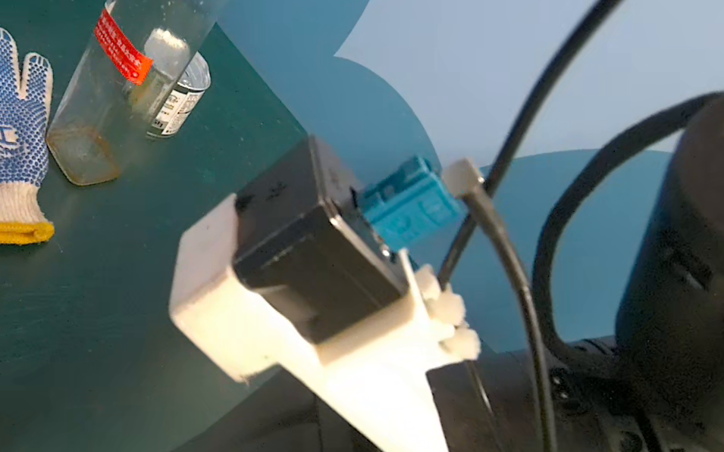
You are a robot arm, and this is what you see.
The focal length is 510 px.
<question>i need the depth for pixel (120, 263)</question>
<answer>around 13.4 in</answer>
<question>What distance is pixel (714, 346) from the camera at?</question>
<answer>around 5.7 in</answer>
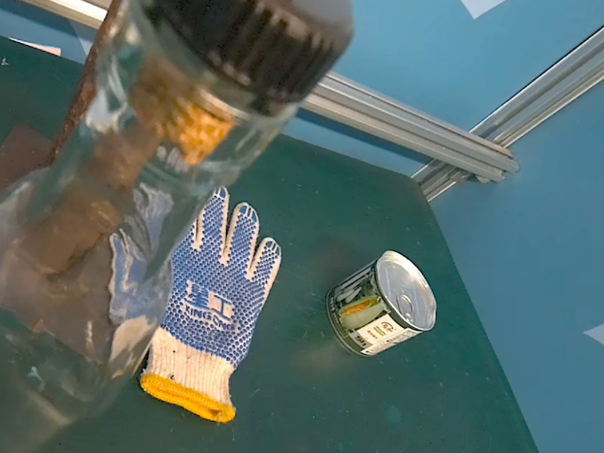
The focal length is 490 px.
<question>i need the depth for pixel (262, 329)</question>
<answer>around 16.2 in</answer>
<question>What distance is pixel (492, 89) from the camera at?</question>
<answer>around 26.9 in</answer>
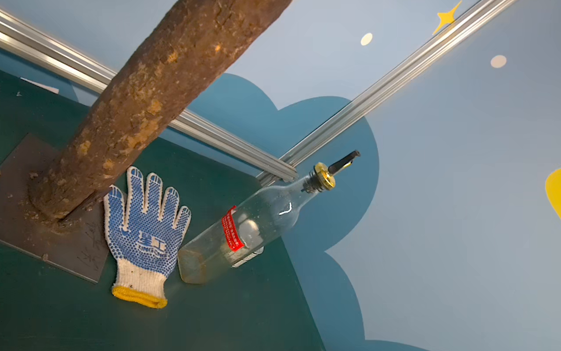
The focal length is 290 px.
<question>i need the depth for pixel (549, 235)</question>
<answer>around 21.7 in</answer>
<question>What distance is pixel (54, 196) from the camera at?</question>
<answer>around 11.1 in</answer>
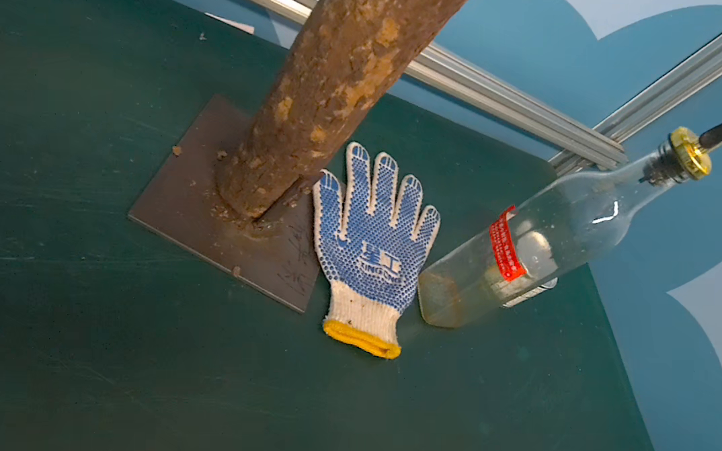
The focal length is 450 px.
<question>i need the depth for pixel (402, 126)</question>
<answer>around 21.6 in</answer>
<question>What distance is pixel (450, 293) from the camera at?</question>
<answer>around 16.3 in</answer>
